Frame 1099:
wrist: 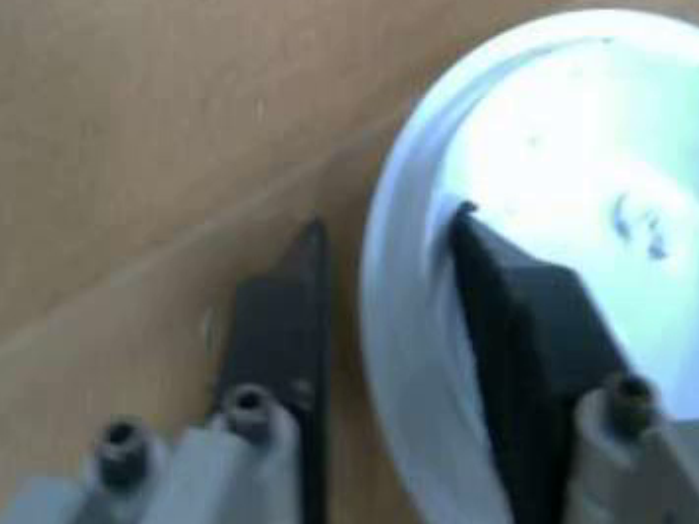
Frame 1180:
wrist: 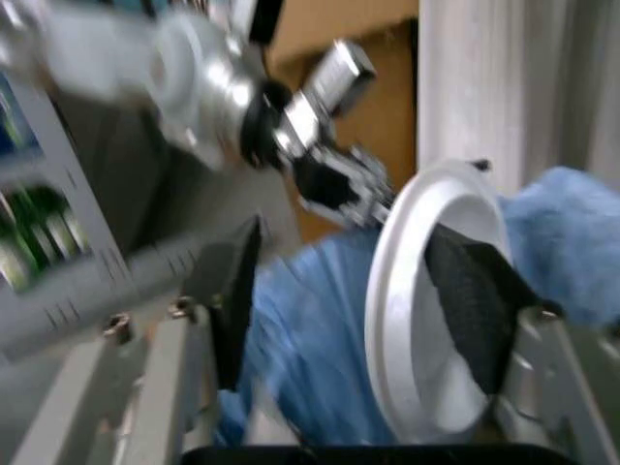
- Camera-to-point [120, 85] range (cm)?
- Roughly 34.8 cm
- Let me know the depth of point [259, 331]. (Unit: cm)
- Roughly 25.4 cm
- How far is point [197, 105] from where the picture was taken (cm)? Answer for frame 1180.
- Roughly 31.5 cm
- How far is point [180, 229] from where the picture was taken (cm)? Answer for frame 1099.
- Roughly 15.4 cm
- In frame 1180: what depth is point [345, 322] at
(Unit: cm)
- Roughly 26.7 cm
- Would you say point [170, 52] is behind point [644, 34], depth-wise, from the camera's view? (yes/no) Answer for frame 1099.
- Yes
